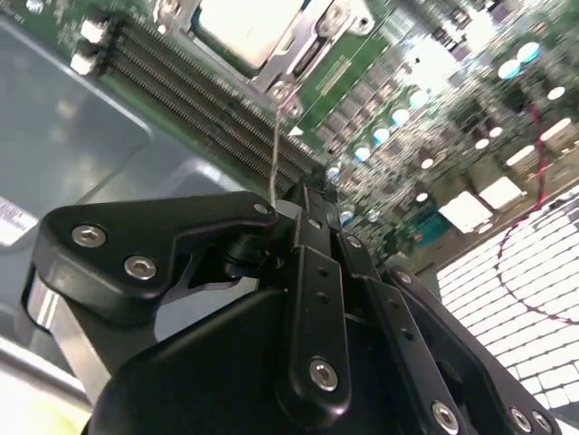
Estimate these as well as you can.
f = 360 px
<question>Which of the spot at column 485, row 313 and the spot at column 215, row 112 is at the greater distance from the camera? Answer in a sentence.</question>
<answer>Given the spot at column 485, row 313 and the spot at column 215, row 112, the farther one from the lens is the spot at column 215, row 112.</answer>
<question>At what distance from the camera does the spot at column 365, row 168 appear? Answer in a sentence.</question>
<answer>The distance from the camera to the spot at column 365, row 168 is 21.5 cm.</answer>
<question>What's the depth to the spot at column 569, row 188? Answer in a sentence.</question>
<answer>The distance between the lens and the spot at column 569, row 188 is 16.2 cm.</answer>
